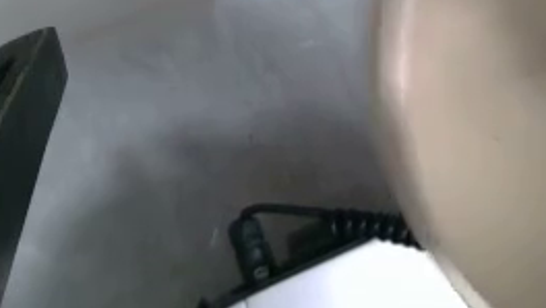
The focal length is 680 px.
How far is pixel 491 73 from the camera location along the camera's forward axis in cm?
19.7

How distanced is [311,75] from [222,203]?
16.6 centimetres

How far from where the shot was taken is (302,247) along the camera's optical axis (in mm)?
513

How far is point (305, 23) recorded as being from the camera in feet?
2.401

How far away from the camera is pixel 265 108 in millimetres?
720

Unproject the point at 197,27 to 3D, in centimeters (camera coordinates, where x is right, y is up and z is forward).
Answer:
(-8.0, 13.6, 71.6)

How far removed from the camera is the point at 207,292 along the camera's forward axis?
27.85 inches

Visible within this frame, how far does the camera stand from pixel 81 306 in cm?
69.0

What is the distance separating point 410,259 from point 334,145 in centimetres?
25.6

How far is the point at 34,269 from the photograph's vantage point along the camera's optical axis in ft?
2.234

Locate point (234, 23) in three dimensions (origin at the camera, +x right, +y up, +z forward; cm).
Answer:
(-4.1, 14.1, 72.0)

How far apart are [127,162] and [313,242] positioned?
26.4 cm

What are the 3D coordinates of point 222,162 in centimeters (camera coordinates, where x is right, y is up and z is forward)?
(-5.2, -0.7, 71.1)

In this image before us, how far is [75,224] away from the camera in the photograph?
0.686 meters

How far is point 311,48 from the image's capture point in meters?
0.731
